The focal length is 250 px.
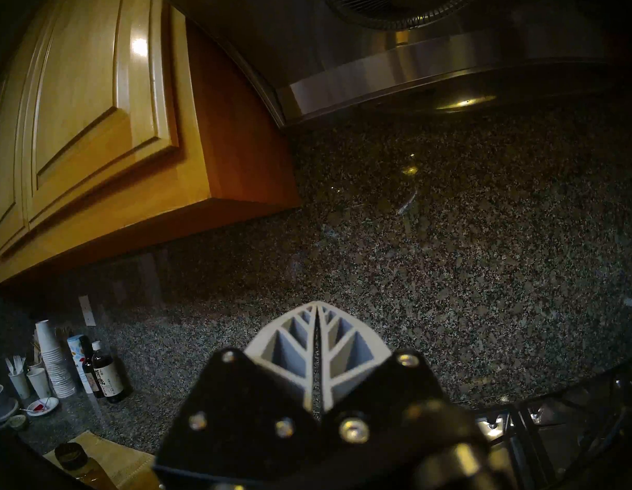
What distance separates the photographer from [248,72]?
1.144 ft

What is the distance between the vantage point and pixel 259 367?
0.077 metres

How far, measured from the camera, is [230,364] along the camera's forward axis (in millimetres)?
76

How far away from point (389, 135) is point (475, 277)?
0.305m

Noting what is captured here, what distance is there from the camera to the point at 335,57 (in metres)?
0.363

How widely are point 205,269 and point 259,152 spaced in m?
0.351

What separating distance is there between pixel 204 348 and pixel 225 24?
673 millimetres

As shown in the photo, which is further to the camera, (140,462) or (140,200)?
(140,462)

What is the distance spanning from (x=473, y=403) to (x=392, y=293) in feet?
0.955

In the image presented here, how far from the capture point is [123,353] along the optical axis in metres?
0.738

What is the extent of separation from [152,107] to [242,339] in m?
0.513

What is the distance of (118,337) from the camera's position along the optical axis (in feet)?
2.407

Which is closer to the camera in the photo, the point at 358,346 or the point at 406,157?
the point at 358,346

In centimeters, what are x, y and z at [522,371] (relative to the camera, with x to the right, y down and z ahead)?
(40.8, 25.1, 42.7)

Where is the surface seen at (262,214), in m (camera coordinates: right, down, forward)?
(-0.105, -0.060, 0.493)

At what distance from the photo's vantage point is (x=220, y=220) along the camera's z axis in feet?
1.502

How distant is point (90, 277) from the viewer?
74.5 cm

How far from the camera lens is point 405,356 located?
3.04 inches

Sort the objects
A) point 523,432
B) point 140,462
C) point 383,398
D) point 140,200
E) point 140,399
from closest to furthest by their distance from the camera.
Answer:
point 383,398 → point 140,200 → point 523,432 → point 140,462 → point 140,399

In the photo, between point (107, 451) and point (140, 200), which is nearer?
point (140, 200)

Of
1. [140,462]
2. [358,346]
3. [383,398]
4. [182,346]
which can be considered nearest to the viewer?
[383,398]

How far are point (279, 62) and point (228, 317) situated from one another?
0.534 meters

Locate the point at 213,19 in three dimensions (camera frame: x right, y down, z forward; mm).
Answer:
(-121, -263, 246)
